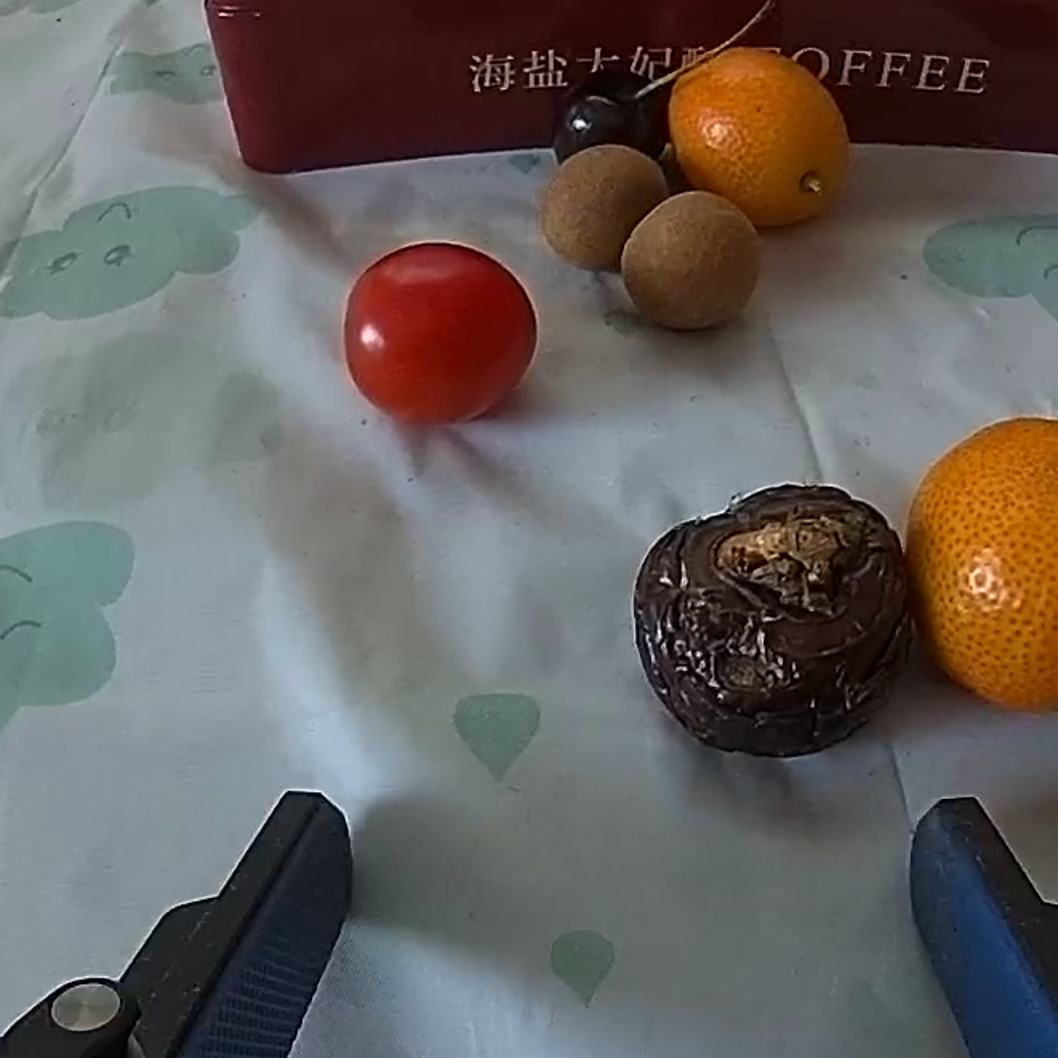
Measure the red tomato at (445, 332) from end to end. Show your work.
Physical span: about 3.0 cm
Endpoints: (344, 332), (535, 332)
Span in pixels = 535 - 344 = 191 px
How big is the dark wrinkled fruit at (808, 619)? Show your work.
Physical span: about 3.6 cm
Endpoints: (635, 635), (910, 610)
Span in pixels = sqrt((910 - 635)^2 + (635 - 610)^2) = 276 px
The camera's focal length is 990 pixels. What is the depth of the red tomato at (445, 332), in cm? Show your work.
Depth = focal length * physical span / span in pixels = 990 * 3.0 / 191 = 15.5 cm
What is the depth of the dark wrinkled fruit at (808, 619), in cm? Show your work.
Depth = focal length * physical span / span in pixels = 990 * 3.6 / 276 = 12.9 cm
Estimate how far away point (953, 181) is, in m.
0.21
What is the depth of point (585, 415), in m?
0.17
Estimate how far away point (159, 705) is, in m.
0.13
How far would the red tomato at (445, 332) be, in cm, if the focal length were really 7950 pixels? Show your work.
Depth = focal length * physical span / span in pixels = 7950 * 3.0 / 191 = 124.9 cm
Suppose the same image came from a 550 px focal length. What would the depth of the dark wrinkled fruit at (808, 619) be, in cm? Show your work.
Depth = focal length * physical span / span in pixels = 550 * 3.6 / 276 = 7.2 cm
